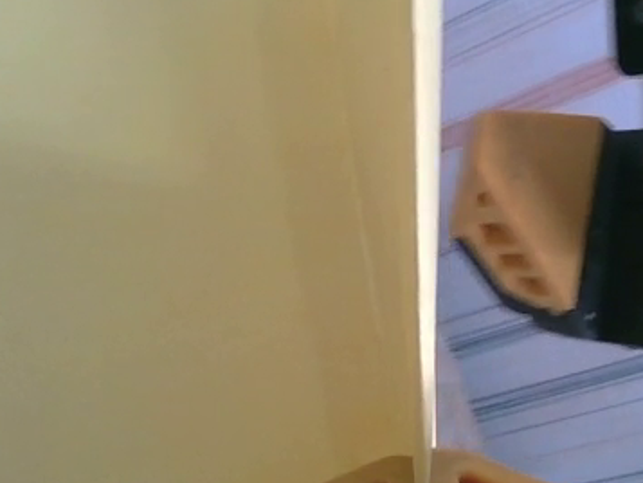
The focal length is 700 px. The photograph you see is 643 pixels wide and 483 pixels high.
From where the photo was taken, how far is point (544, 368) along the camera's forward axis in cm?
73.5

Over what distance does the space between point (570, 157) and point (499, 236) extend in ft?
0.101

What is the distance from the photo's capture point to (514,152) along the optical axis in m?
0.168

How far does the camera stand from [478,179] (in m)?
0.163

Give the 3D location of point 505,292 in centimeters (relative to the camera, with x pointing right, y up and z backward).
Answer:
(5.2, -1.5, -19.4)

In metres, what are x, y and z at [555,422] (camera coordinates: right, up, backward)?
(0.252, -0.195, -0.734)

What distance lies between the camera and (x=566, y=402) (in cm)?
72.7

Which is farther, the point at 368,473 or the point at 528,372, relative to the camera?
the point at 528,372

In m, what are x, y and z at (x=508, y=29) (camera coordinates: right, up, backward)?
(0.198, 0.224, -0.721)

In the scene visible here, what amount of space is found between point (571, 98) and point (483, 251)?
1.897 ft

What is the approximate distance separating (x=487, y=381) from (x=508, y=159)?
63.8cm

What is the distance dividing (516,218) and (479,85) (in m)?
0.607

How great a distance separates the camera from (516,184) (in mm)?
168

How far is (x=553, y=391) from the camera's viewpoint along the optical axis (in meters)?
0.732

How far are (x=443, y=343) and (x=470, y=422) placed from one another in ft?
0.314

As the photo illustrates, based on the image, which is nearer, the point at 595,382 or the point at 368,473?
the point at 368,473

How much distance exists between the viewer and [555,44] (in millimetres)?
698

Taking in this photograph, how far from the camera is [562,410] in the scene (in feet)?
2.394

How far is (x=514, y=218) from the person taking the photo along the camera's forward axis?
168 mm

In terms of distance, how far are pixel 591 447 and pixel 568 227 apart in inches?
24.45
